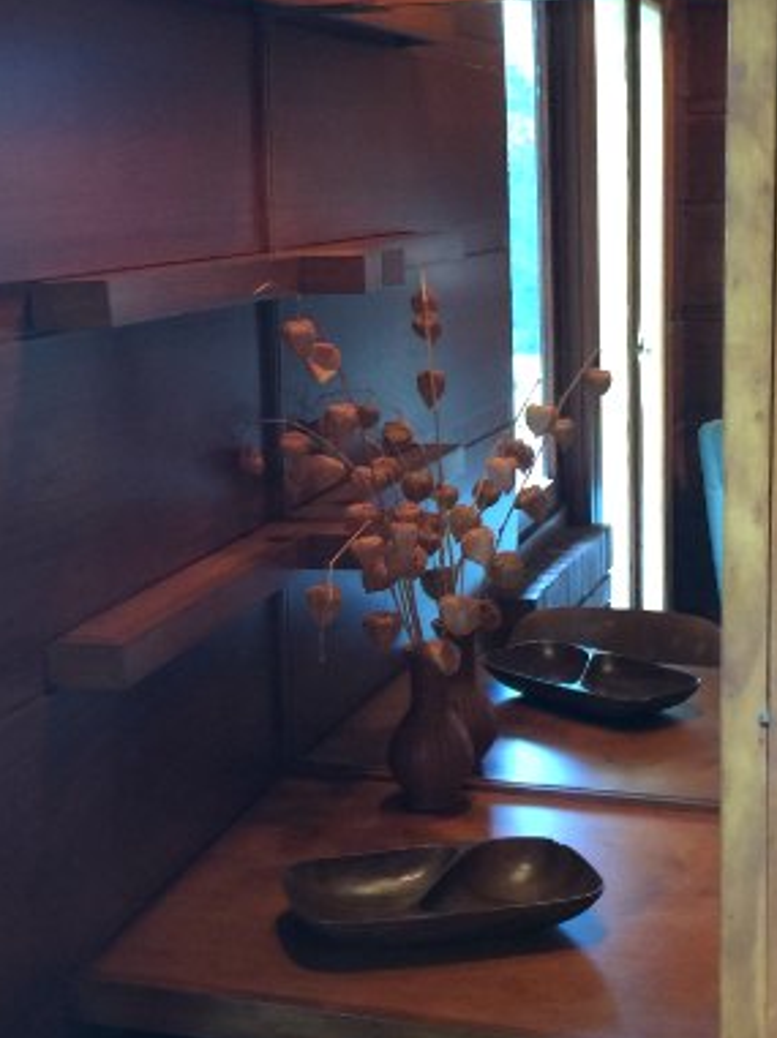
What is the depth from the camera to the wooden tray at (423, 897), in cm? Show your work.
Edges: (285, 906), (602, 879)
Physical size across the line of sight ~ 29.6 cm
Size in the image = sqrt((602 - 285)**2 + (906 - 879)**2) = 318 px
Focal length ~ 1770 px
Distance = focal length * physical size / size in the image = 1770 * 29.6 / 318 = 164.8 cm
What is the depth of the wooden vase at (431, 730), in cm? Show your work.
Edges: (414, 650), (441, 815)
Physical size across the line of sight ~ 17.9 cm
Size in the image = sqrt((441 - 414)**2 + (815 - 650)**2) = 167 px
Distance = focal length * physical size / size in the image = 1770 * 17.9 / 167 = 189.7 cm
